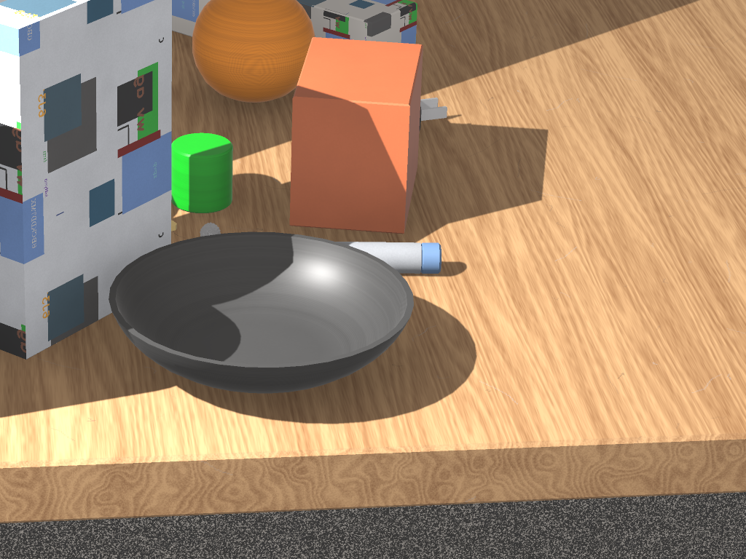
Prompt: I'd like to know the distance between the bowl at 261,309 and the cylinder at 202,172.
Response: 0.4 ft

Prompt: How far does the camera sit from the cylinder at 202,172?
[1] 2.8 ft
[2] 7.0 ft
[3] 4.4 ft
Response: [3]

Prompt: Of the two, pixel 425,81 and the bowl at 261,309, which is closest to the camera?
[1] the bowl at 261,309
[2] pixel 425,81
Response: [1]

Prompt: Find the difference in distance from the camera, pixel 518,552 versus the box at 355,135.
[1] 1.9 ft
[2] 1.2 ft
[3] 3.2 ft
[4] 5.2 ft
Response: [3]

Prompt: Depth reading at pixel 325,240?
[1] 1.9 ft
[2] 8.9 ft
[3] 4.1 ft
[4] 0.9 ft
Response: [3]

